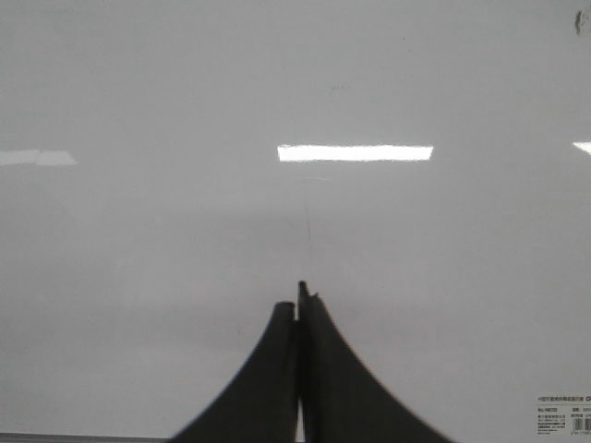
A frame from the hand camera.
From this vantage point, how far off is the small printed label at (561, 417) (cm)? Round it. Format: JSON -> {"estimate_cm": 31}
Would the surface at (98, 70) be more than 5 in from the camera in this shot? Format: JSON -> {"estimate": true}
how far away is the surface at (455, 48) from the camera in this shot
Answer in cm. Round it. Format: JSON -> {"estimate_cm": 30}
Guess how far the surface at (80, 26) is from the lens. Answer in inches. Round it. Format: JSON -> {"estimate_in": 12}
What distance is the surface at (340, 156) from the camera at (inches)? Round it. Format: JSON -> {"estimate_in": 12}
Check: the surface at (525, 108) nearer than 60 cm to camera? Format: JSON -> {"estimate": true}
